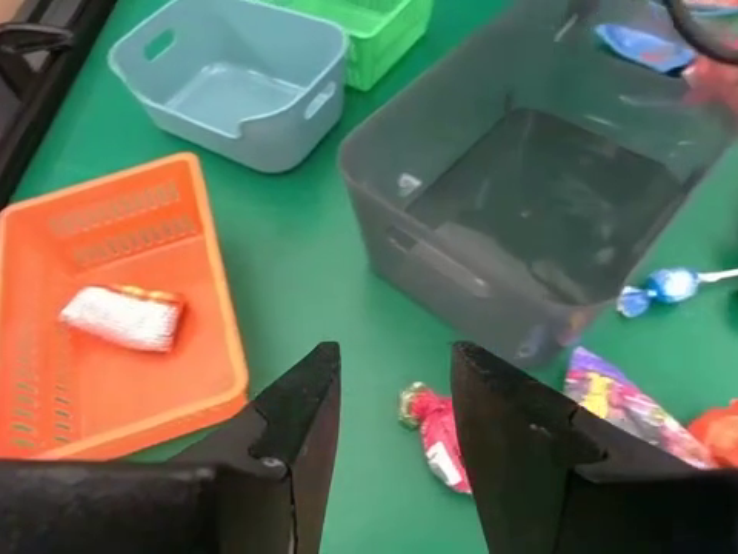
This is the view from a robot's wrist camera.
Q: is the orange bin at (168, 393) closer than 6 inches to the camera
Reply YES or NO.
A: NO
Q: At what distance from the camera does the pale blue bin at (234, 77) appear in inches? Roughly is fine.
A: 16 inches
Q: From the viewpoint of this shot, is the spot at (325, 53) under 7 inches away? Reply YES or NO.
A: NO
Q: Depth difference? the spot at (342, 111) vs. the spot at (123, 485). Give it in inches. Roughly is fine.
A: 13 inches
Q: which one closer to camera, the spot at (626, 399) or the spot at (272, 173)?
A: the spot at (626, 399)
Q: Along the viewing direction, how far away is the spot at (632, 91) in inches? Roughly is fine.
A: 12 inches
Q: Need depth of the spot at (89, 333) from the camera. Give it in inches. Roughly is fine.
A: 10 inches
